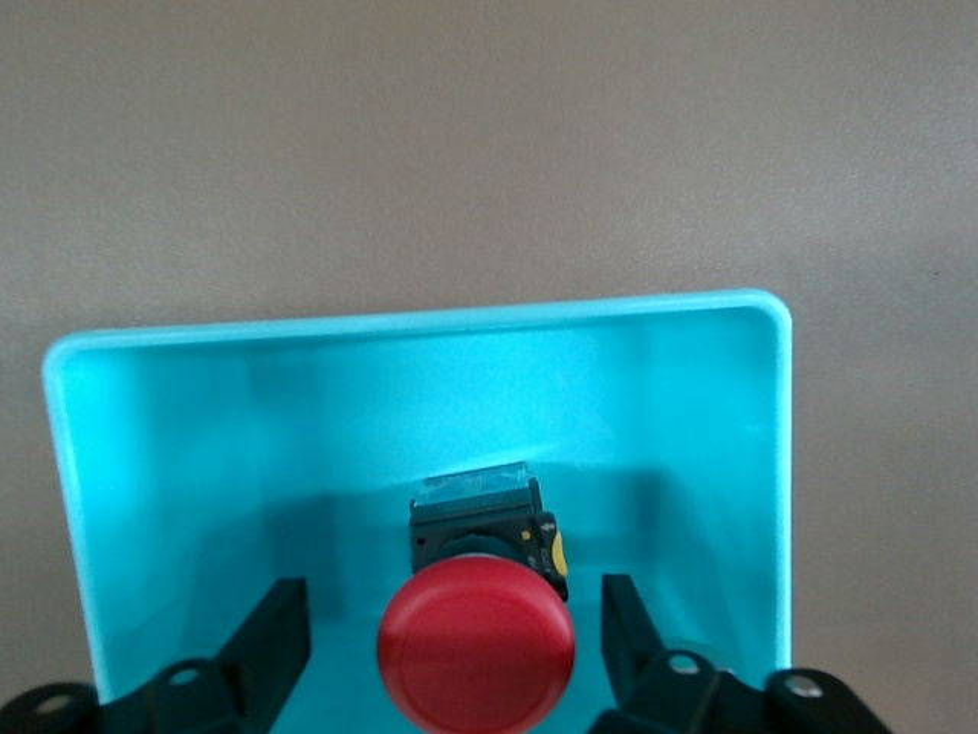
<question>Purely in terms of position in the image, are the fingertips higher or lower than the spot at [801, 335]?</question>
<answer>Lower.</answer>
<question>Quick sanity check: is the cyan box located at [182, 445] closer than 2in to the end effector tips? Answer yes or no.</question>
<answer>No.</answer>
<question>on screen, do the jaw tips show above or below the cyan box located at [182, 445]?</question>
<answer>Below.</answer>
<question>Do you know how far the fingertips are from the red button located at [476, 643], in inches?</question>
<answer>Approximately 2.0in.</answer>
